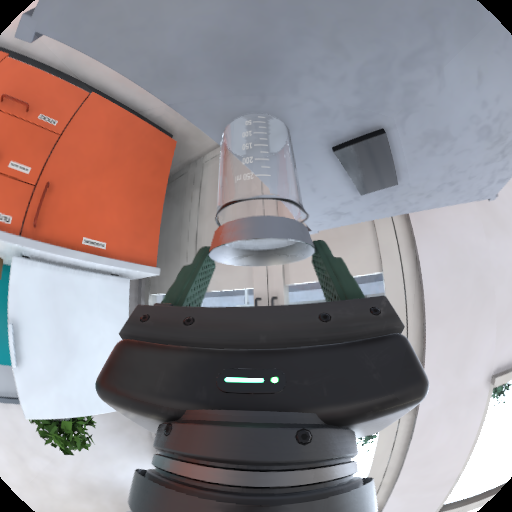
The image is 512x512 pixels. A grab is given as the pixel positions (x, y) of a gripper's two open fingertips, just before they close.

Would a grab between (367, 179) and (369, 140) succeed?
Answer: No

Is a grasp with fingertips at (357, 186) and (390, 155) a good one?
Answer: No

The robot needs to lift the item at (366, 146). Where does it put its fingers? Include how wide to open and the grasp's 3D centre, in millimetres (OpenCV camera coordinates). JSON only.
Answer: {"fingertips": [[341, 176], [400, 157]], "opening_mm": 85, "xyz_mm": [147, -115, 215]}

